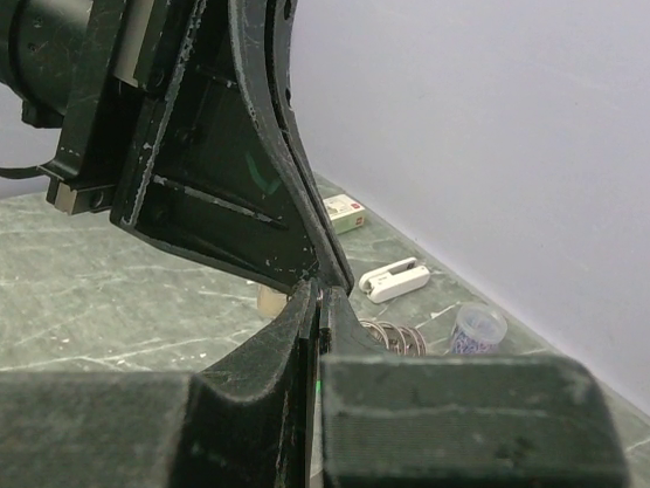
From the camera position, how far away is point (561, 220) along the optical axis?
575mm

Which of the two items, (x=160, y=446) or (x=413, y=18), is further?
(x=413, y=18)

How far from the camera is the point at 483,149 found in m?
0.631

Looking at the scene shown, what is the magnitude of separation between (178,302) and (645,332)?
564 mm

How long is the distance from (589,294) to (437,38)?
0.401 m

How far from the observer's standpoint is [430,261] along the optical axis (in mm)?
722

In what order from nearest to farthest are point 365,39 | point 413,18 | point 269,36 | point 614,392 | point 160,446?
point 160,446 → point 269,36 → point 614,392 → point 413,18 → point 365,39

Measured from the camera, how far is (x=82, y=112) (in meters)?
0.142

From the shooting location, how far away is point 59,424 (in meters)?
0.032

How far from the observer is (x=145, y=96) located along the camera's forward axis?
0.486ft

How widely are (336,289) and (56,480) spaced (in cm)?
11.1

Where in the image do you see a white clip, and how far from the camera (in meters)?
(393, 279), 0.626 meters

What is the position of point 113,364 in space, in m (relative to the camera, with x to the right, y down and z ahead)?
(-0.218, 0.125, 0.483)

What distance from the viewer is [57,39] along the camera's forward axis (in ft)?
0.493

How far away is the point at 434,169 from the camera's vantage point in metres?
0.706

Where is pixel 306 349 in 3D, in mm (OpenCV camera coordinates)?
(-4, 21, 94)

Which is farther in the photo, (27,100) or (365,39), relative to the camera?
(365,39)

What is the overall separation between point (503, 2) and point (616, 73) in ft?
0.537

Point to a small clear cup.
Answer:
(476,327)
